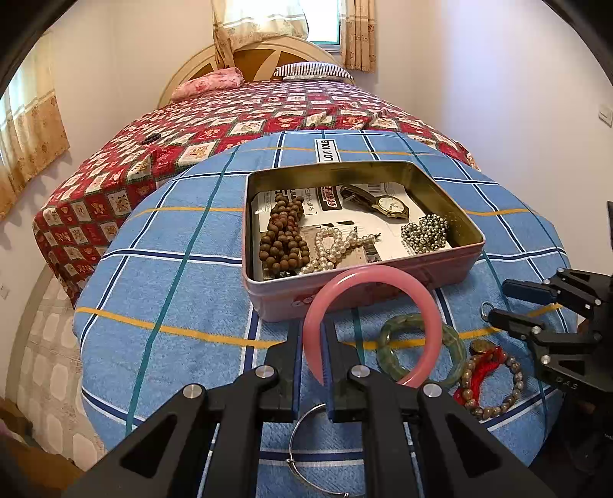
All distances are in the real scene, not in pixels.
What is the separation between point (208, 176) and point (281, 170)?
135mm

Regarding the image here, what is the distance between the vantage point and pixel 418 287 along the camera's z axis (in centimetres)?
11.9

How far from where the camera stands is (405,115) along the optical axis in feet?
2.202

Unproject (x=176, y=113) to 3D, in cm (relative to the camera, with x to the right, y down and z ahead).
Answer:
(-72.0, -81.8, 94.2)

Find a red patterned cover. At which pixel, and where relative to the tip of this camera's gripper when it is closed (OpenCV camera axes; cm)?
(268, 110), offset (-12.4, -50.5, 47.5)

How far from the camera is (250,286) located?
13.9cm

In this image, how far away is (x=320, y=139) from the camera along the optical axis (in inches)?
14.96

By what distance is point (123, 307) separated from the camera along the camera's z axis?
0.517 ft

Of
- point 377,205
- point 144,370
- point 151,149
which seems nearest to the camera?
point 144,370

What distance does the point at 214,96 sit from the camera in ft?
3.924

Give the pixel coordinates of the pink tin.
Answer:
[360, 295]

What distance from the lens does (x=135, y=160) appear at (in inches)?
17.94

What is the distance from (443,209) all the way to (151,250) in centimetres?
30.8

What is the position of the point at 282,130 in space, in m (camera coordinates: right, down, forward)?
(-0.058, -0.297, 0.463)

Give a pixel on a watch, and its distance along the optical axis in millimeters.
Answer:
(388, 204), 242 millimeters

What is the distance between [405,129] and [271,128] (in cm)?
32.9

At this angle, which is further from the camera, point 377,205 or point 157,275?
point 377,205

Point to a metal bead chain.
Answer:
(425,229)

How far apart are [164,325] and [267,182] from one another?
0.177m

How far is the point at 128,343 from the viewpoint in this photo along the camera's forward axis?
135mm

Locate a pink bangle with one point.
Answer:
[371,273]

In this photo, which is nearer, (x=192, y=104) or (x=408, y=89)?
(x=192, y=104)

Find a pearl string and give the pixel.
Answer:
[330,245]
